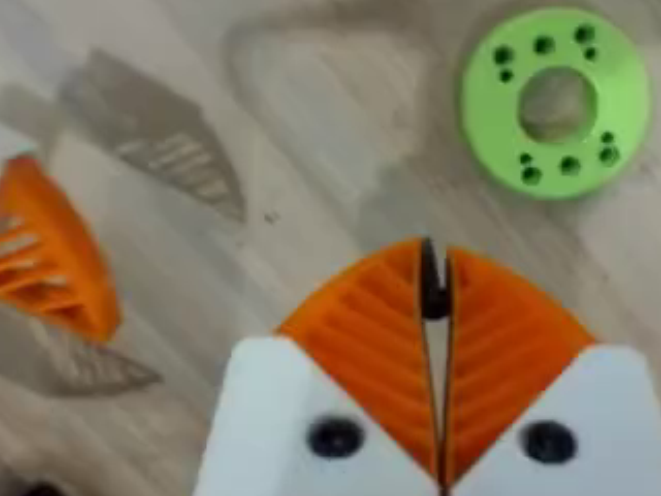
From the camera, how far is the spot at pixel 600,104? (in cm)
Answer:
33.7
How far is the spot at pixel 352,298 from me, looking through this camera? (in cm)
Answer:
15.3
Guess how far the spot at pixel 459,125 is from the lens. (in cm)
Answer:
36.5
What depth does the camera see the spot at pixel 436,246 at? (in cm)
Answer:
38.4
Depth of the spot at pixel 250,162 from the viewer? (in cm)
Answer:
38.1
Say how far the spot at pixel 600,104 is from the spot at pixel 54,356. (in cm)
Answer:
30.9
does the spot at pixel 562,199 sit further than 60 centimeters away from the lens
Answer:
nope
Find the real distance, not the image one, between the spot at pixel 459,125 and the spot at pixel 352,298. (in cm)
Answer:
23.1
